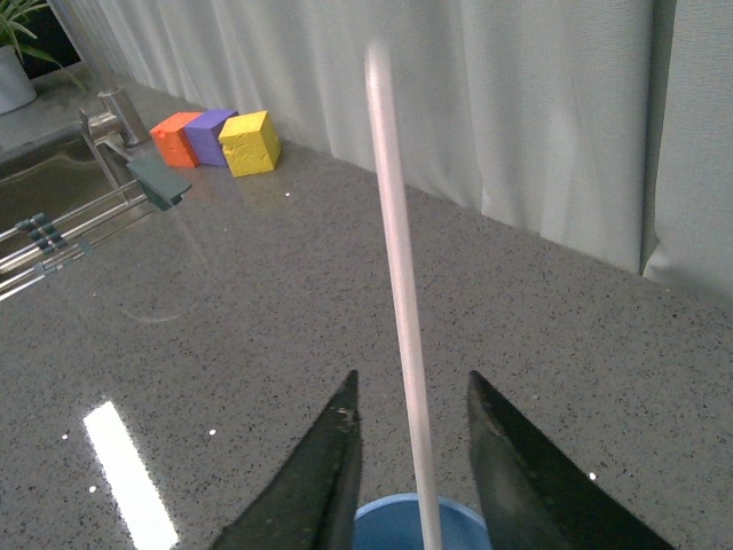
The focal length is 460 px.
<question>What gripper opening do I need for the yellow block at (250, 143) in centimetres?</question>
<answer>7.9 centimetres</answer>
